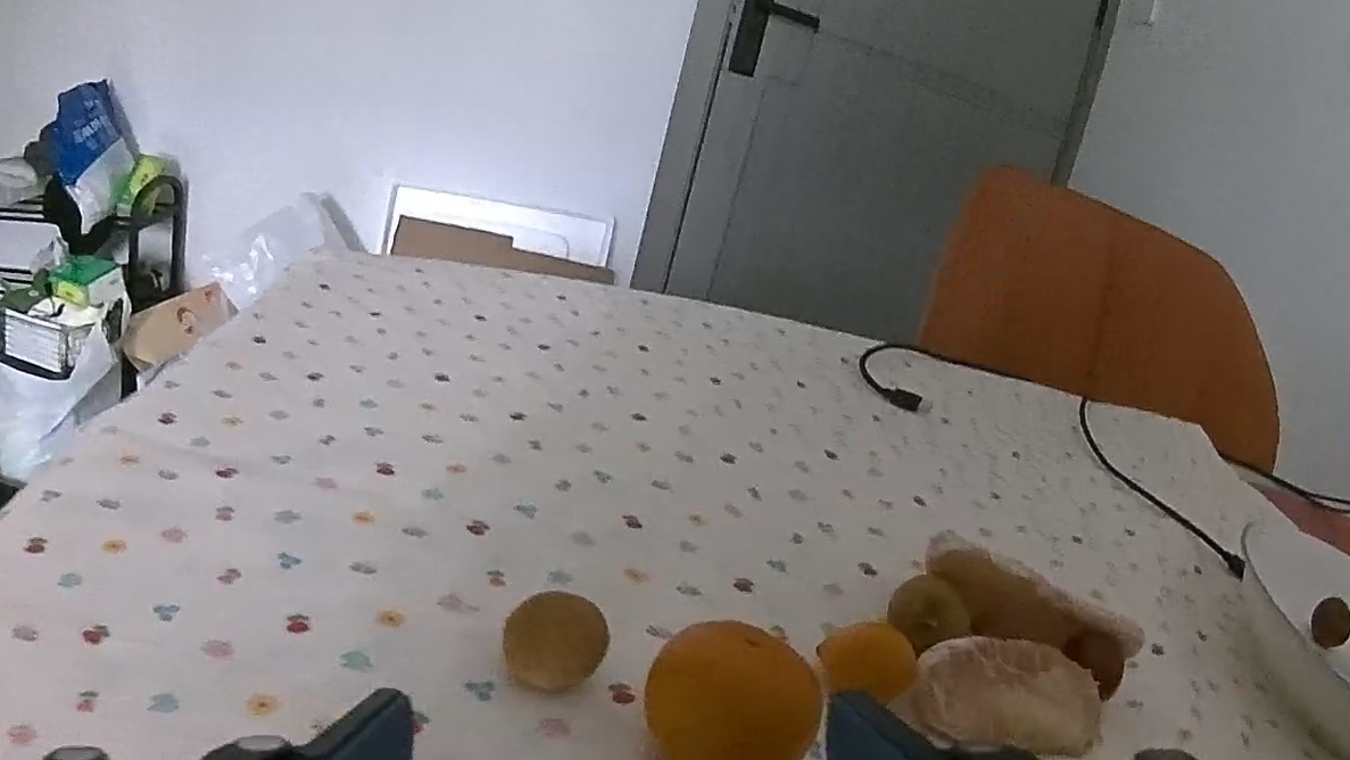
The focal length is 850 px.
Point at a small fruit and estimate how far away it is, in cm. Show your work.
Position in the image: (554, 638)
Edge pixels: (503, 642), (609, 642)
Apparent size = 609 − 503 = 106 px
Actual size ≈ 2.8 cm
Depth = focal length × actual size ÷ apparent size = 850 × 2.8 ÷ 106 = 22.5 cm
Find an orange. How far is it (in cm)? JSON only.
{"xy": [731, 700], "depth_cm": 18.8}
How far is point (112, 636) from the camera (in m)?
0.19
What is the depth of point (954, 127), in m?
1.58
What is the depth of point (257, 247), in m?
1.44
